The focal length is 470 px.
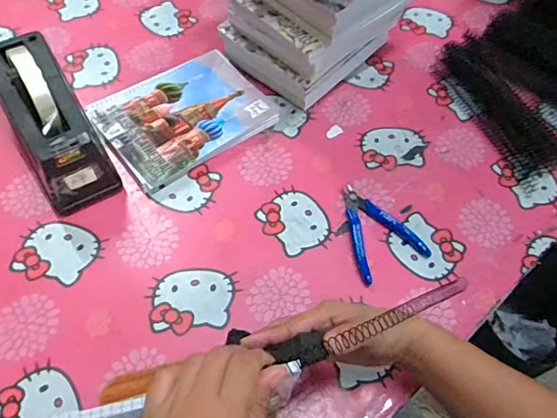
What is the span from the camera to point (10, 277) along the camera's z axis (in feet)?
1.636

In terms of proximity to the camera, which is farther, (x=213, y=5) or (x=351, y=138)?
(x=213, y=5)

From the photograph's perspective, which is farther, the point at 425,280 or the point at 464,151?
the point at 464,151

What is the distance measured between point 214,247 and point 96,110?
0.796ft

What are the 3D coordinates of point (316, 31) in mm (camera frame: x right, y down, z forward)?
(43, -203, 543)

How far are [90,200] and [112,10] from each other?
1.171 feet

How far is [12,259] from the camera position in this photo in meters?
0.510

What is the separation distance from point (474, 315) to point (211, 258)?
0.290m

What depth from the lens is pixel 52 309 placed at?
483 millimetres

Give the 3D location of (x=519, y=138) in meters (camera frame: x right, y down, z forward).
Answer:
(0.320, -0.093, 0.630)

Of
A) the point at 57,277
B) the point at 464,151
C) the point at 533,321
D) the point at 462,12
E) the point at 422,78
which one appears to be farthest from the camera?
the point at 533,321

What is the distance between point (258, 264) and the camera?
523mm

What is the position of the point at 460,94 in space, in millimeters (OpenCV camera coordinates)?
(259, -162, 674)

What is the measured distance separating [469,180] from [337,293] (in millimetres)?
238

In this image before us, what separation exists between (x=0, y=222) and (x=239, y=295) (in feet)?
0.926

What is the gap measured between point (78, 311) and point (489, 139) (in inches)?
21.49

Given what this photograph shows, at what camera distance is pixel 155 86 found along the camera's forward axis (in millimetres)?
631

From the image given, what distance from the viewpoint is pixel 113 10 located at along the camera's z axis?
74.1 centimetres

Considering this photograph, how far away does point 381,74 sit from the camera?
0.695 m

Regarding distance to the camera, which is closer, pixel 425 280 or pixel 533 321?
pixel 425 280

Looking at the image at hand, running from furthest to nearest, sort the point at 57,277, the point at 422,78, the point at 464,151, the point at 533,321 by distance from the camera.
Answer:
the point at 533,321 → the point at 422,78 → the point at 464,151 → the point at 57,277

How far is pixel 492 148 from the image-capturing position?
2.062 feet

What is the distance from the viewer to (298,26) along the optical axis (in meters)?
0.559
